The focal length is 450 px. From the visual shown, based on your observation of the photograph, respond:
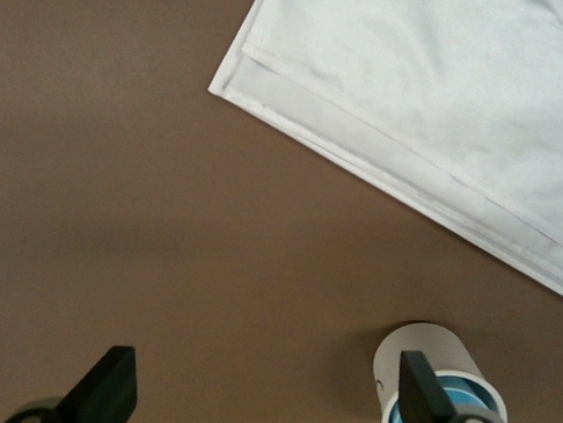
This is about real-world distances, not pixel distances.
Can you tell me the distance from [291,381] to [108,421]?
1.074 feet

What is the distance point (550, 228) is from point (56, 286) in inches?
17.78

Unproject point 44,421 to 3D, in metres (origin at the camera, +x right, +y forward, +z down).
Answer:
(-0.056, 0.109, 0.050)

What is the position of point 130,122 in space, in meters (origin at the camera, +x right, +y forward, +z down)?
(-0.129, 0.386, -0.077)

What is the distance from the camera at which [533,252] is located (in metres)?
0.385

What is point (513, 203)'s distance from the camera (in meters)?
0.376

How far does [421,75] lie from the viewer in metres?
0.358

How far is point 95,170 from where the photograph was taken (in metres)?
0.399

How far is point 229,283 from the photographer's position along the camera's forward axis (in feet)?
1.365

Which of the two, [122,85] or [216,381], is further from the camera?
[216,381]

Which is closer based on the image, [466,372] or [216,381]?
[466,372]

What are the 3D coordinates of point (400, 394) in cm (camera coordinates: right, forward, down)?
(3.9, 14.8, 6.0)

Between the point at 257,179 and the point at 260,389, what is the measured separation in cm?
20.9

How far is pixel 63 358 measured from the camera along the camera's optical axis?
0.448m

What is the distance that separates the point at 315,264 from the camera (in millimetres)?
406

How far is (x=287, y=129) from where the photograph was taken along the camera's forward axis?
37.1 centimetres

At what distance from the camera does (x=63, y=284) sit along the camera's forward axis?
0.428 meters

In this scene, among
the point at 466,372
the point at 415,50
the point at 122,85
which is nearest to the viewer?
the point at 466,372

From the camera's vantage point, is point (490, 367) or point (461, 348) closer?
point (461, 348)

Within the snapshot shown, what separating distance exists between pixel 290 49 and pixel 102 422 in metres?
0.303

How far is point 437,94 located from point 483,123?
4.6 centimetres

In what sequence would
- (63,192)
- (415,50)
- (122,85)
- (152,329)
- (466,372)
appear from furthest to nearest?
(152,329), (63,192), (122,85), (415,50), (466,372)

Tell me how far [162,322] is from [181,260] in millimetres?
67
